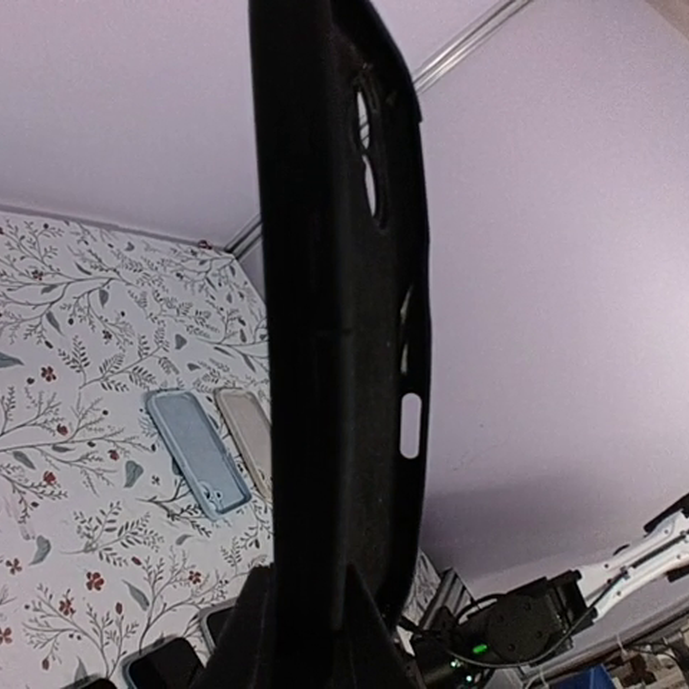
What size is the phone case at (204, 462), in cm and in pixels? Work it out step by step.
Real span ≈ 15.1 cm
Edge pixels: (165, 392), (231, 510)
Apparent span = √((231 - 165)² + (510 - 392)²) = 135 px
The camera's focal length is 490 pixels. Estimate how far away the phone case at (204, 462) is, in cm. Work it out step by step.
Depth = focal length · real span / apparent span = 490 · 15.1 / 135 = 54.8 cm
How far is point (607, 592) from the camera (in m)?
0.382
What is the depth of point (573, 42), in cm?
65.6
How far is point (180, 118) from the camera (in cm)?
59.1
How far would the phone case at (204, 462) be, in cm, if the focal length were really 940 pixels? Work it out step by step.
Depth = focal length · real span / apparent span = 940 · 15.1 / 135 = 105.1 cm
